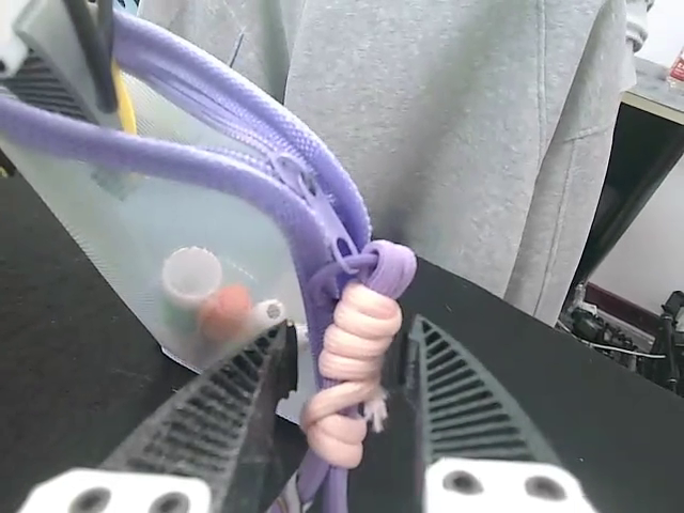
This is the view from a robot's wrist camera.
Of pixel <274, 36> and pixel <624, 436>, the one sitting further away is pixel <274, 36>.
Pixel <528, 140> sits 15.9 inches from the camera.
Pixel <274, 36> and pixel <528, 140> sit about 10.5 inches from each other.
The distance from pixel <606, 402> to pixel <624, 436> is 1.0 inches.
